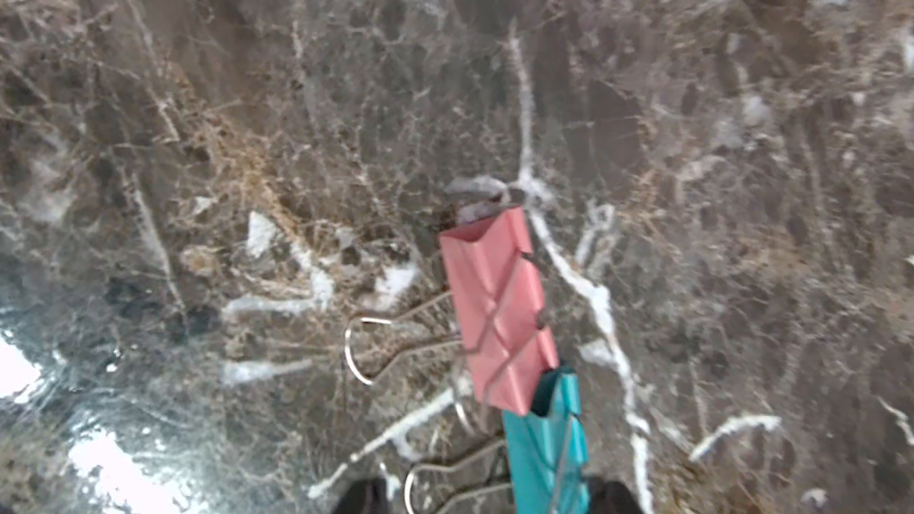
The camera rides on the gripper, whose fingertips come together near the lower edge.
Q: left or right of the gripper, the teal clip near [547, 435]?
A: Right
Q: How far off is the pink clip near [492, 280] from whoever took this picture?
A: Roughly 16.9 cm
Q: distance camera the teal clip near [547, 435]
A: Roughly 17.9 cm
